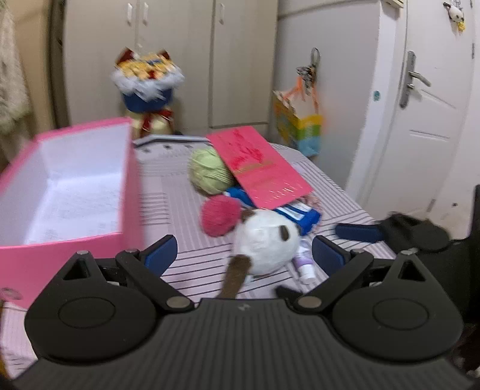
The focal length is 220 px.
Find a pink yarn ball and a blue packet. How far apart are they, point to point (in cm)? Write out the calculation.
Pink yarn ball: pixel (220, 217), depth ≈ 28.2 cm
Blue packet: pixel (300, 216), depth ≈ 27.9 cm
Offset in the image plane ≈ 10.2 cm
Depth offset = 28.2 − 27.9 = 0.3 cm
Total distance = √(offset in the image plane² + depth offset²) = √(10.2² + 0.3²) = 10.2 cm
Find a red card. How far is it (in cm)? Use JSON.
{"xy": [261, 168], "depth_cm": 31.9}
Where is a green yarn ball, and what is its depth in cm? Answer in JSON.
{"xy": [208, 171], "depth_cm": 33.5}
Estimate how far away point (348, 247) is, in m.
0.290
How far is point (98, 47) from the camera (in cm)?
67.9
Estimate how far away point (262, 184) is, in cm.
29.8
